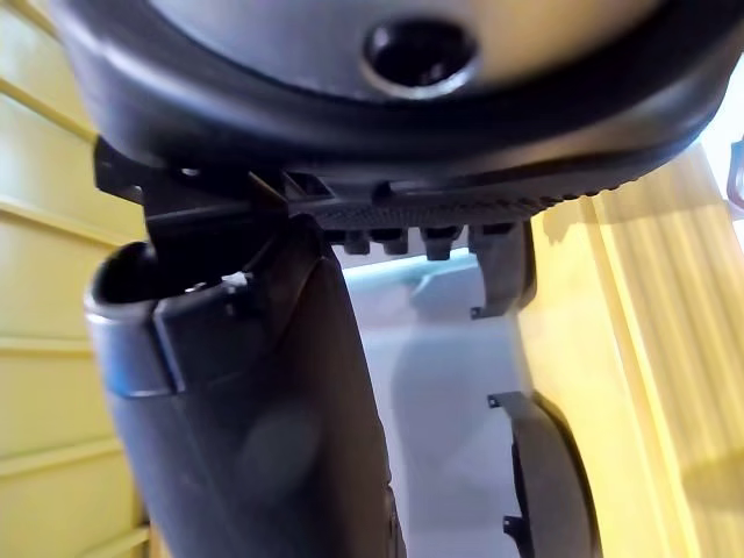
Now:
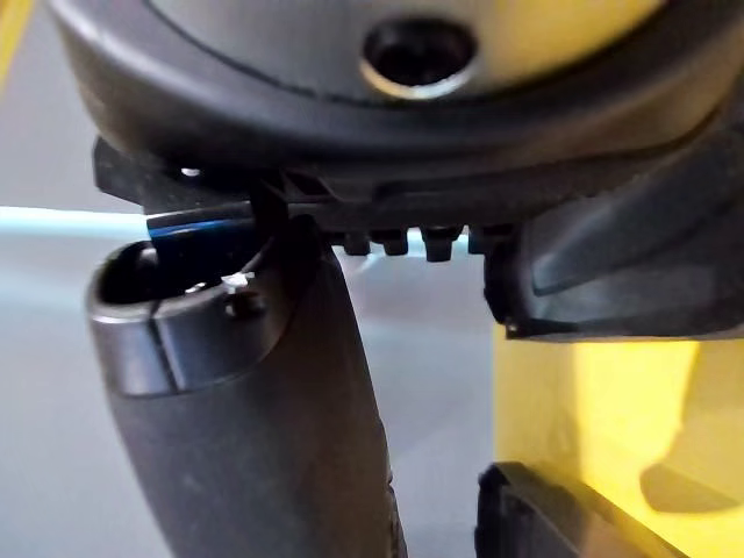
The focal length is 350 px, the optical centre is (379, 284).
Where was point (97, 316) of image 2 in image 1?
on the gripper
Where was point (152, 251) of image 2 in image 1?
on the gripper
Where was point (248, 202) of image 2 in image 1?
on the gripper
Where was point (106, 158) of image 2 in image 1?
on the gripper
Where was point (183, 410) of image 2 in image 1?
on the gripper
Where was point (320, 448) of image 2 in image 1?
on the gripper
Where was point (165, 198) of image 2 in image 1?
on the gripper
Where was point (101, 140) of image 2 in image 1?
on the gripper
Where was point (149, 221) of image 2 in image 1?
on the gripper
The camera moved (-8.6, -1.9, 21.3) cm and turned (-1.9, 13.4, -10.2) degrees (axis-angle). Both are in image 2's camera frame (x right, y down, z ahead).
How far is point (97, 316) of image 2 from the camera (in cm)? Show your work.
In image 1: it moves with the camera, so can't triangulate
Depth ≈ 4.9 cm
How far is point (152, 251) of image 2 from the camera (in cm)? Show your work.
In image 1: it moves with the camera, so can't triangulate
Depth ≈ 6.4 cm
